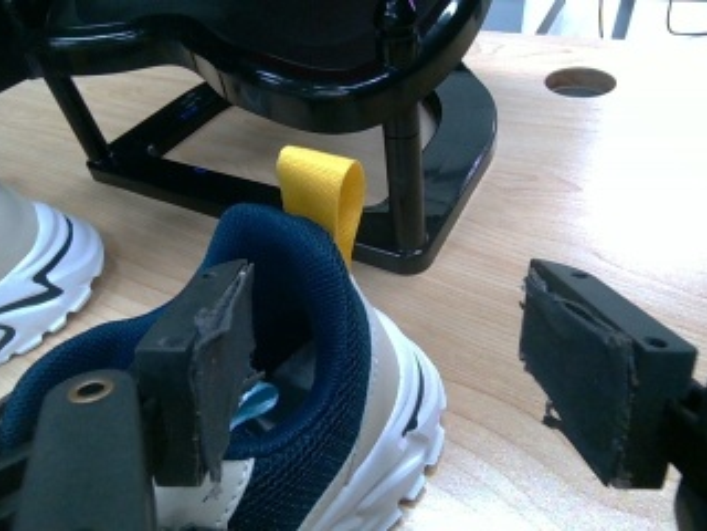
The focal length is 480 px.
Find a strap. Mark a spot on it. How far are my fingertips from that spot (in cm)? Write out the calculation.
Where the fingertips would meet: pixel (383, 301), depth: about 11.2 cm
Strap: pixel (321, 180), depth: about 12.2 cm
Ahead = object depth - fingertip depth = 12.2 - 11.2 = 1.0 cm
Right of the fingertips: about -1.5 cm
Down from the fingertips: about -3.0 cm
Total distance = sqrt(ahead^2 + right^2 + down^2) = sqrt(1.0^2 + (-1.5)^2 + (-3.0)^2) = 3.5 cm
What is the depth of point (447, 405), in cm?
19.3
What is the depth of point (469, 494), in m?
0.169
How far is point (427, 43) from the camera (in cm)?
17.5
